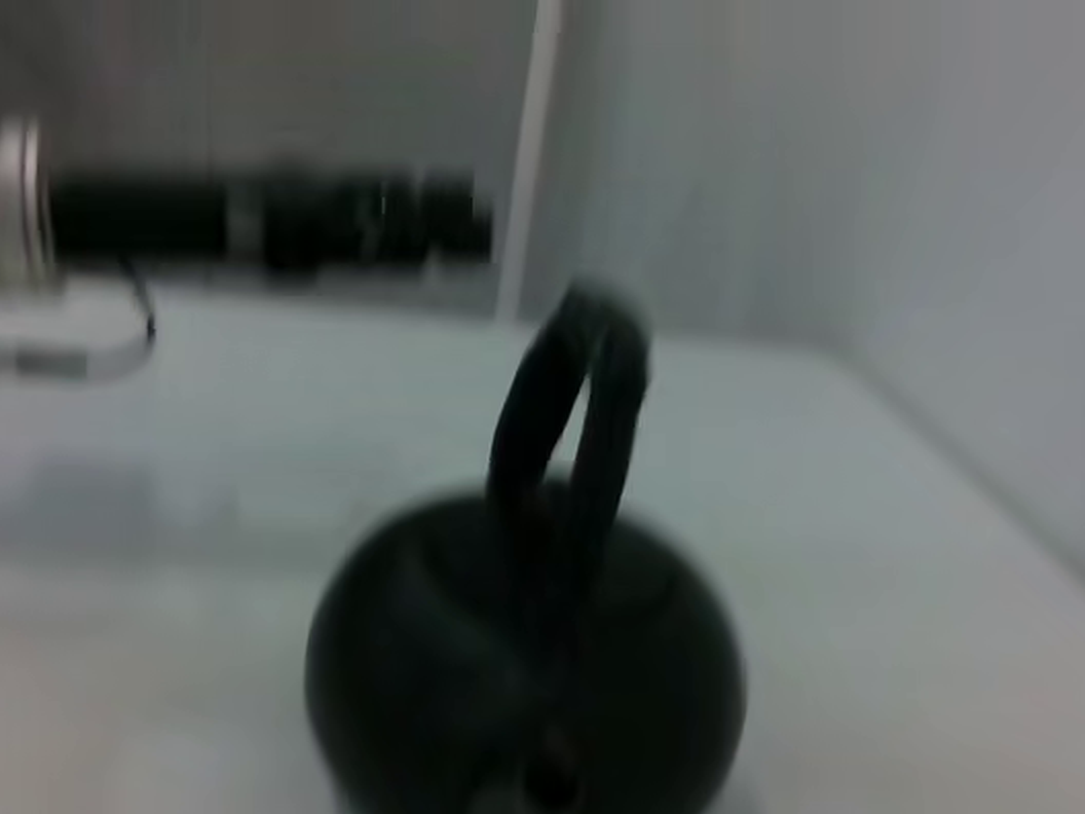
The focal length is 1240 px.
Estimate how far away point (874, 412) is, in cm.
71.9
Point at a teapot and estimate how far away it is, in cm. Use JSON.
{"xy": [527, 701], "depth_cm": 31.1}
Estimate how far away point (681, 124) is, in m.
1.02
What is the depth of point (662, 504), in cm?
57.5
